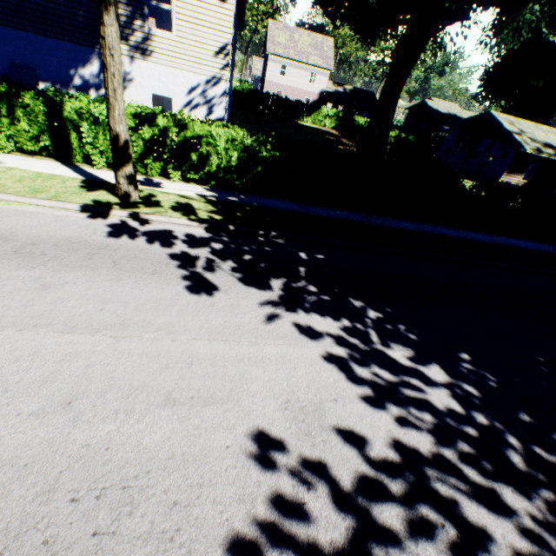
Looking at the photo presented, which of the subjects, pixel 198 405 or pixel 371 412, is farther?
pixel 371 412

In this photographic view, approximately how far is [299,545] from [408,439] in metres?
2.22

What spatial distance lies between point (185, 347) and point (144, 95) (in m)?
11.8

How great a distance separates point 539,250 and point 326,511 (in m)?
16.1

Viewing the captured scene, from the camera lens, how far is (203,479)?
11.0ft

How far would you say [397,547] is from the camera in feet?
10.5

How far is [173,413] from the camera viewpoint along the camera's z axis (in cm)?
389

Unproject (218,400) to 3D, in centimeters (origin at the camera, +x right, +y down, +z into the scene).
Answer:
(-89, 185, 418)

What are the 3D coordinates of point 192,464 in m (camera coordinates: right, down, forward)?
(-1.07, 2.32, 3.46)

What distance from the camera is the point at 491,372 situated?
592 centimetres

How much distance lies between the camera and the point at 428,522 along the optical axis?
347 cm

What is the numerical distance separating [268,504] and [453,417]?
3.51 metres

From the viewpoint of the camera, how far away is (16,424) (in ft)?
11.2

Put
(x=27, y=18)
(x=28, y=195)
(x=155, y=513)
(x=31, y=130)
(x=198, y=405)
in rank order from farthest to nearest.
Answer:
(x=27, y=18)
(x=31, y=130)
(x=28, y=195)
(x=198, y=405)
(x=155, y=513)

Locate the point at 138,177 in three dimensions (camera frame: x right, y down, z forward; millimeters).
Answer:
(-5118, -3683, 10203)

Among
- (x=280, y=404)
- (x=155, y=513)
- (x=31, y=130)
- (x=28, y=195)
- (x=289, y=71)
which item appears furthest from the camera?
(x=289, y=71)

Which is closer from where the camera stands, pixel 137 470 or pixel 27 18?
pixel 137 470

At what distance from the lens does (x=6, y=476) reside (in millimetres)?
3014

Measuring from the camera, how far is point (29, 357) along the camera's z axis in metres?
4.11

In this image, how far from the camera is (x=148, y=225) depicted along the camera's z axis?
25.8ft

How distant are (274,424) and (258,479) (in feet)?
2.41

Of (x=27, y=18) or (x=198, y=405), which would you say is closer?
(x=198, y=405)

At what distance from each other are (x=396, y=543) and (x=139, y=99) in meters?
15.3
